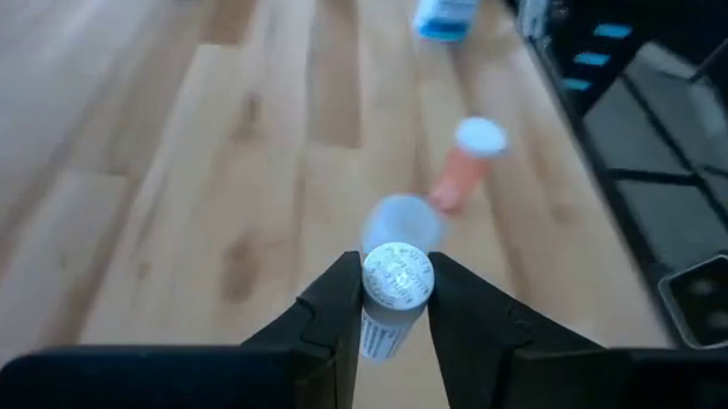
Need the closer of pixel x=285, y=229 and the small white-capped medicine bottle at pixel x=394, y=288 to the camera. Format: JSON
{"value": "small white-capped medicine bottle at pixel x=394, y=288"}
Need the closer of pixel x=200, y=223 and pixel x=241, y=78 to the camera. Format: JSON
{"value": "pixel x=200, y=223"}
Verify: pixel x=69, y=256 has smaller depth from the camera than pixel x=709, y=39. Format: JSON
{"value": true}
Along the viewing direction, how far away is pixel x=347, y=389? Report lengths in centimeters. No need to be exact. Format: JSON
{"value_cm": 8}
Roughly how far is pixel x=241, y=78 from pixel x=285, y=229 in the actual scene? Report lengths in centimeters. No need to be exact. Format: JSON
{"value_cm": 14}
